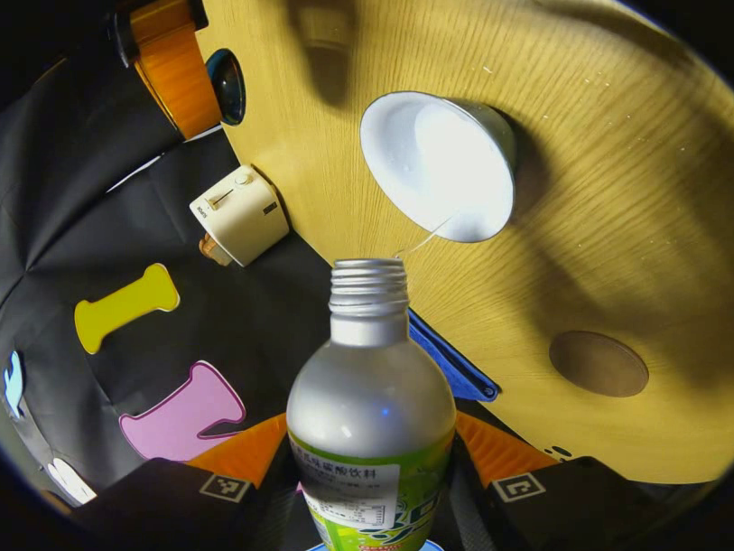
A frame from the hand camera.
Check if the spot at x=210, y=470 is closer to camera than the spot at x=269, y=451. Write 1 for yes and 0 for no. 1
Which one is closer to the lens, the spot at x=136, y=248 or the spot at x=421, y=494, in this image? spot at x=421, y=494
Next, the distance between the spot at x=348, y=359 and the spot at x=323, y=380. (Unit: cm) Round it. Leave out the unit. 1
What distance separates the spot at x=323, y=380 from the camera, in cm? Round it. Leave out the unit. 9
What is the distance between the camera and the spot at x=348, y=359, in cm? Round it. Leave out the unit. 9
